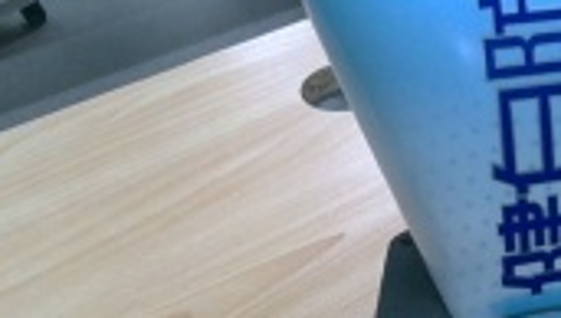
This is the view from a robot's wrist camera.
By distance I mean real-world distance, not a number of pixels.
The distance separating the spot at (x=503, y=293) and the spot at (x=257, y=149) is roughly 0.304 meters.
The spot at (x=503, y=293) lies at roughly 0.078 meters from the camera.
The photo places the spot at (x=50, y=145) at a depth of 0.417 meters.
